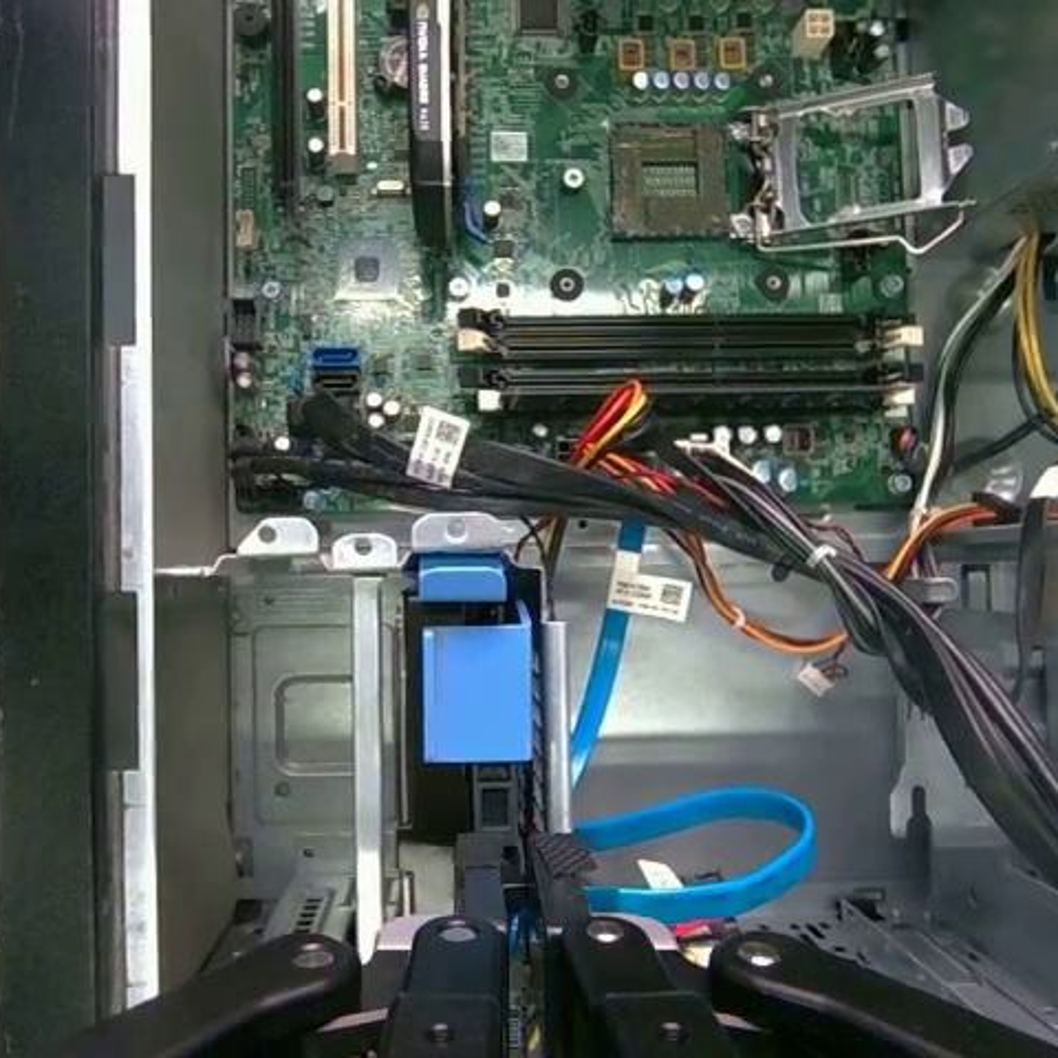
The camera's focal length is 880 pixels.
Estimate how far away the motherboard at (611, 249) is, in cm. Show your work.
True span ~ 24.2 cm
Endpoints: (231, 243), (907, 254)
Apparent span = sqrt((907 - 231)**2 + (254 - 243)**2) = 676 px
Distance from the camera = focal length * true span / apparent span = 880 * 24.2 / 676 = 31.5 cm
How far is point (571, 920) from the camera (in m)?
0.12
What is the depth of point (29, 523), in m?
0.15
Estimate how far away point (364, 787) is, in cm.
17.0
